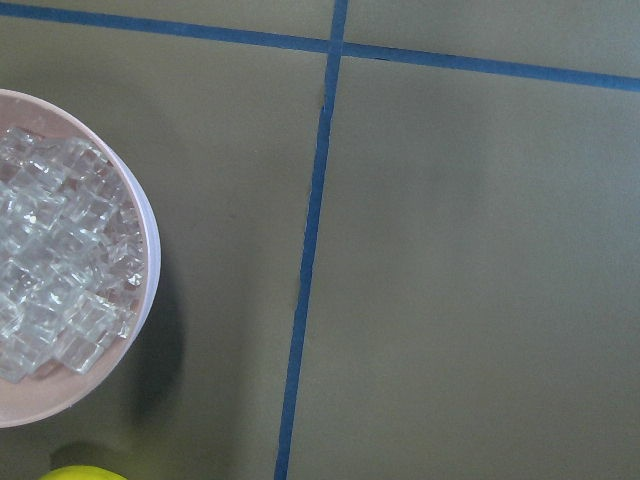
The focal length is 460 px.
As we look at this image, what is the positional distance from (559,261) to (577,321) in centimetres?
5.0

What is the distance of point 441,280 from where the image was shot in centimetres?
36.4

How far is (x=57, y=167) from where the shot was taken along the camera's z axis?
1.026 ft

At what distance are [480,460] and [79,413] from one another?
12.75 inches

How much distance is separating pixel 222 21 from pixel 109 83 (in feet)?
0.330

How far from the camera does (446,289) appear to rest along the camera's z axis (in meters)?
0.365

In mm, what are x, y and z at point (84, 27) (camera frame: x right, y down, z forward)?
(-185, -165, 360)

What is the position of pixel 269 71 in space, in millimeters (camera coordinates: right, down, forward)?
(-40, -130, 359)

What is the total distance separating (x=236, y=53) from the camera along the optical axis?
1.178 ft

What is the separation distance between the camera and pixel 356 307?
366 millimetres

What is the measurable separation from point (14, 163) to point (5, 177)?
1.1 centimetres

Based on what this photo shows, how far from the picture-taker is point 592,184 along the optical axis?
0.360m

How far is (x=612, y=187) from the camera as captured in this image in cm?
36.0

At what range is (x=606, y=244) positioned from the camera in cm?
36.2

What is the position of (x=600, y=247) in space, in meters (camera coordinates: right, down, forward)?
(0.219, 0.007, 0.362)

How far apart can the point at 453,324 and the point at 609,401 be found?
139 millimetres

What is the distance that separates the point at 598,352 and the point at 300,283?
242 mm

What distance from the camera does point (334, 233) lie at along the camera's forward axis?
14.33 inches
